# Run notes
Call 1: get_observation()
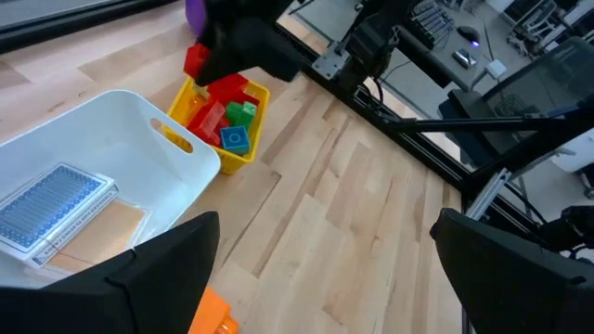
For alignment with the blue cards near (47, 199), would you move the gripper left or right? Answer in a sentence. The side of the gripper that the blue cards near (47, 199) is on is the left.
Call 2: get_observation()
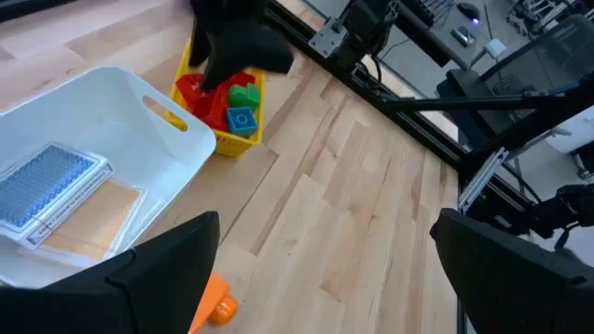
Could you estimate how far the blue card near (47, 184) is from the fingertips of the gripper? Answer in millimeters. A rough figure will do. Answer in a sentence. The gap from the gripper tips to the blue card near (47, 184) is around 269 millimeters.
